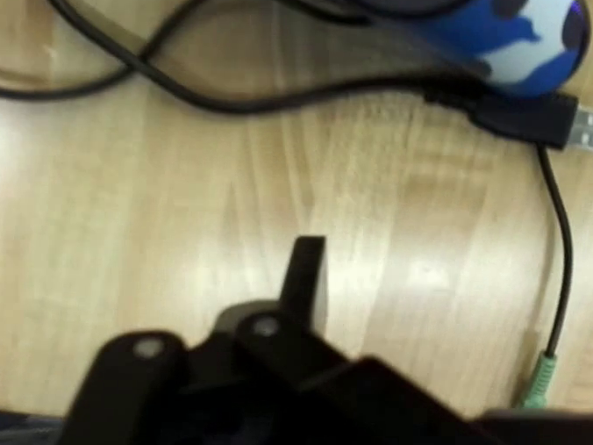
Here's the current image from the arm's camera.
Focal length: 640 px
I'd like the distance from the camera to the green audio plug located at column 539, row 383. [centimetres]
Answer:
22
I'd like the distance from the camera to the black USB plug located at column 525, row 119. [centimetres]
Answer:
18
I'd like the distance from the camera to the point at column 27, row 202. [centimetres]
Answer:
20
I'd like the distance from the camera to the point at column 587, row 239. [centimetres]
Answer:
21
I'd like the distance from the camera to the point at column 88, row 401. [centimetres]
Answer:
10
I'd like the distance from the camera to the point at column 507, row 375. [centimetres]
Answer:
23
